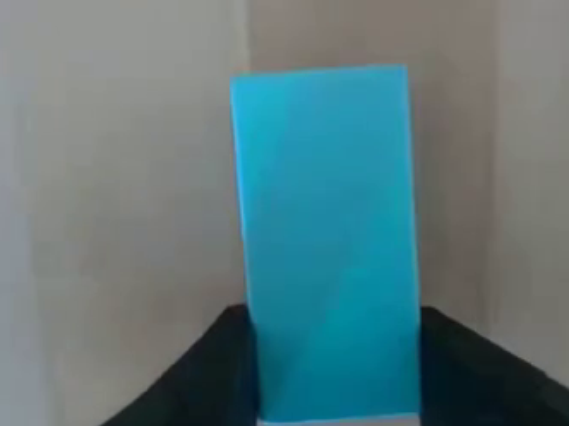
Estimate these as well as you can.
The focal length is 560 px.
how wide would u say the bright blue block is
(Unit: inches)
Around 1 inch, I'd say.
How far from the camera would you say the bright blue block is? (Unit: inches)
3 inches.
What length does the bright blue block have? (Unit: inches)
2 inches or so.
